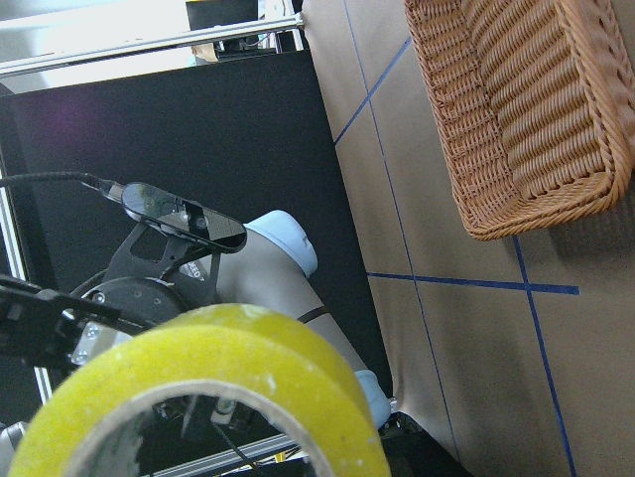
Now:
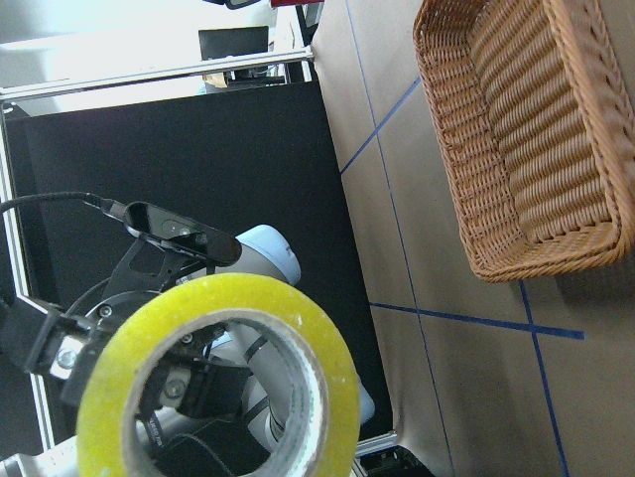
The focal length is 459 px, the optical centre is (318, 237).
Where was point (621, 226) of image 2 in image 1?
[615, 170]
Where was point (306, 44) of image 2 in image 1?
[296, 11]
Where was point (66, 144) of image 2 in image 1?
[56, 121]
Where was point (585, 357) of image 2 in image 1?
[580, 312]
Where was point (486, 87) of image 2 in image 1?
[478, 41]
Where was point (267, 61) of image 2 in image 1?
[258, 29]
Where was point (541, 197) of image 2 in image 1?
[534, 151]
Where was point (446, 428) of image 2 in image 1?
[445, 392]
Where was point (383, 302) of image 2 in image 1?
[380, 271]
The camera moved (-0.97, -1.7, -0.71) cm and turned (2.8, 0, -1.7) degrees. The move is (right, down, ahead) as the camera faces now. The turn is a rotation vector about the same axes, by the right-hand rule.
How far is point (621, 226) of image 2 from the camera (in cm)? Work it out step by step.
Match in image 1: (615, 170)
Lens distortion: small
Without the rotation = (615, 170) rotated by (-2.8, 0, 1.7) degrees = (615, 202)
Disparity in y = 202 - 226 = -24 px
Pixels from centre = 202 - 237 = -35 px
Depth = (focal length × move down - pixels from centre × move ahead) / disparity = (459 × (-1.7) - (-35) × (-0.71)) / (-24) = (-780.3 - 24.85) / (-24) = -805.15 / (-24) = 33.5 cm
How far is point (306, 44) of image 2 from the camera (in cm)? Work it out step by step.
Match in image 1: (296, 11)
Lens distortion: small
Without the rotation = (296, 11) rotated by (-2.8, 0, 1.7) degrees = (303, 38)
Disparity in y = 38 - 44 = -6 px, too small to triangulate
Depth ≈ 151.4 cm
